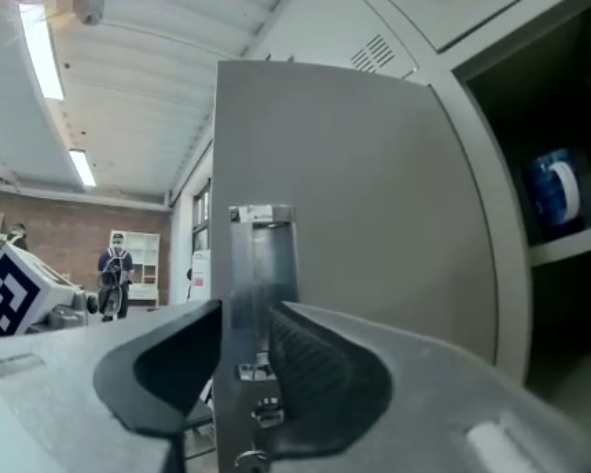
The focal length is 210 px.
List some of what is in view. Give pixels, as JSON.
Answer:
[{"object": "person", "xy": [116, 263]}]

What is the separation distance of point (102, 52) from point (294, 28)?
1.91 m

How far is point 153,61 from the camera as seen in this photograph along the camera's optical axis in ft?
3.65

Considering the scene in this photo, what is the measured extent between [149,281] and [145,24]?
429.9cm

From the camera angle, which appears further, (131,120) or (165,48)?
(131,120)

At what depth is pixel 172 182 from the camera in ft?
11.45

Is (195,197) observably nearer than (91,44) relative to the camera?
No

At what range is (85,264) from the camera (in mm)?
2788

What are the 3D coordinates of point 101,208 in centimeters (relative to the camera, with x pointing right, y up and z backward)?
(-390.0, 41.5, -303.0)

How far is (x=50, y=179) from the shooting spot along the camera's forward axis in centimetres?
211.6

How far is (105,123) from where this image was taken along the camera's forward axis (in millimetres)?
1580

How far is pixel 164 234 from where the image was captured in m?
3.90

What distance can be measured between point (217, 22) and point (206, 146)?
152.2 centimetres

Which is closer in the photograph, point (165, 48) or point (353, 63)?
point (353, 63)

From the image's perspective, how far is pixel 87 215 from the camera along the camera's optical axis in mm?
2832

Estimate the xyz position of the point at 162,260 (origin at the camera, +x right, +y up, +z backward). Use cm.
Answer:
(-274.0, -60.8, -383.4)

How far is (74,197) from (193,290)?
3.84 metres

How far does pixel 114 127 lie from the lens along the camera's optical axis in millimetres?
1702
